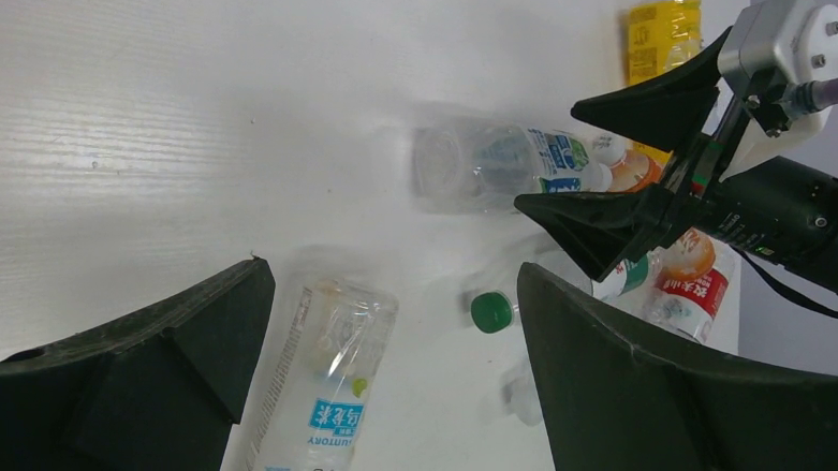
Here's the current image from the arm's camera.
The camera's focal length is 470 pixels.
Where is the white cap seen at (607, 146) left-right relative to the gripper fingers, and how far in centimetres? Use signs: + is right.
20.0
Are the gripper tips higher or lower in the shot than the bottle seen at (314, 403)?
higher
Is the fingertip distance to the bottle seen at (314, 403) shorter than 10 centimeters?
nope
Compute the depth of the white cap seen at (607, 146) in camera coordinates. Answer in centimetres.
46.0
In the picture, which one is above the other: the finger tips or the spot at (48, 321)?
the finger tips
